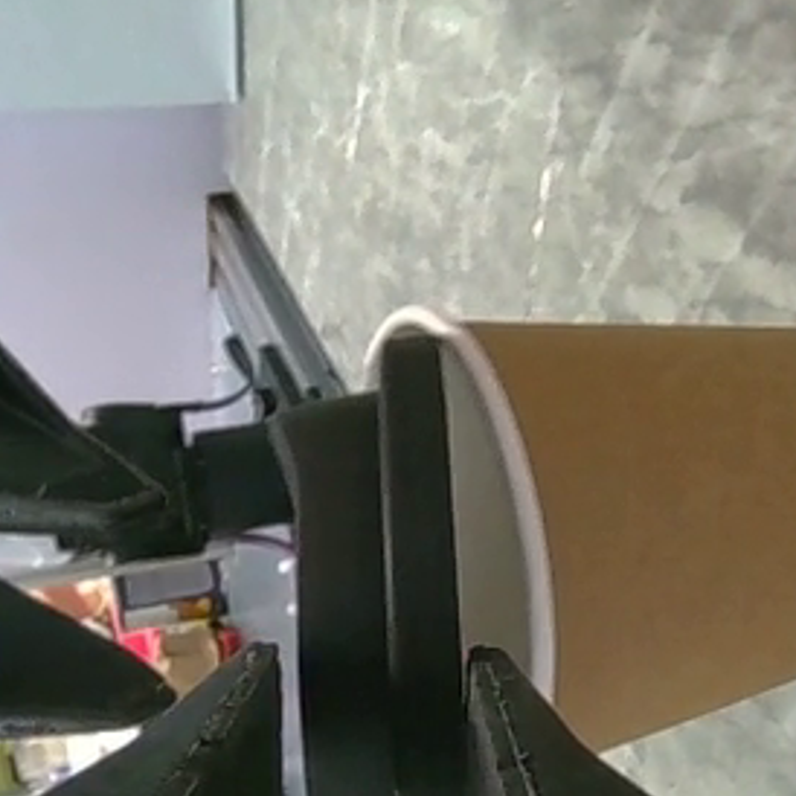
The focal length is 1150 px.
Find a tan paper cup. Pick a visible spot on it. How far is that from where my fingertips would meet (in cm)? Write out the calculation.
Where the fingertips would meet: pixel (373, 670), depth ≈ 14.9 cm
Tan paper cup: pixel (704, 512), depth ≈ 16.6 cm
Ahead = object depth - fingertip depth = 16.6 - 14.9 = 1.7 cm
Right of the fingertips ≈ 4.7 cm
Down from the fingertips ≈ -2.1 cm
Distance = sqrt(ahead^2 + right^2 + down^2) = sqrt(1.7^2 + 4.7^2 + (-2.1)^2) = 5.4 cm
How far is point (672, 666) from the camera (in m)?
0.167
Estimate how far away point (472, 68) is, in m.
0.381
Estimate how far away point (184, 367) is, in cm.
95.6
